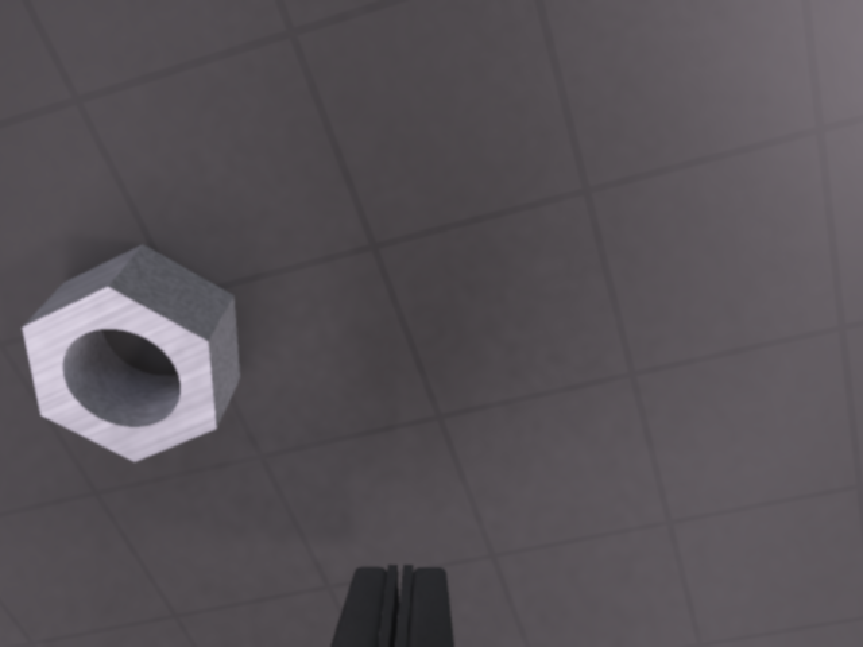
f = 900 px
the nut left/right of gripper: left
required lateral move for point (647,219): right
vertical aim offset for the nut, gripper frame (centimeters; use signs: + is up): +3.0
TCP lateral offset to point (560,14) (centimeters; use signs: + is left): -2.1
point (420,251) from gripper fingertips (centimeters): 5.4
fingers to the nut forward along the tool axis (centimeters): 1.4
